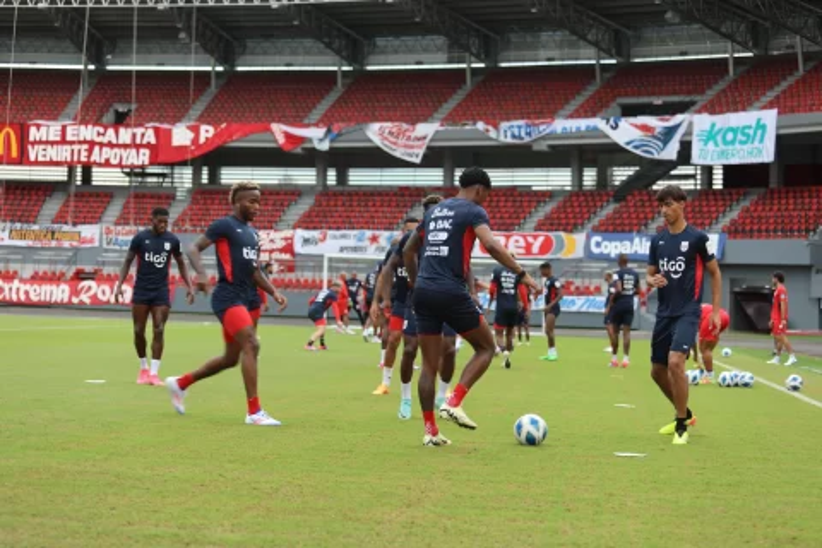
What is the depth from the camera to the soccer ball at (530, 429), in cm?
963.3
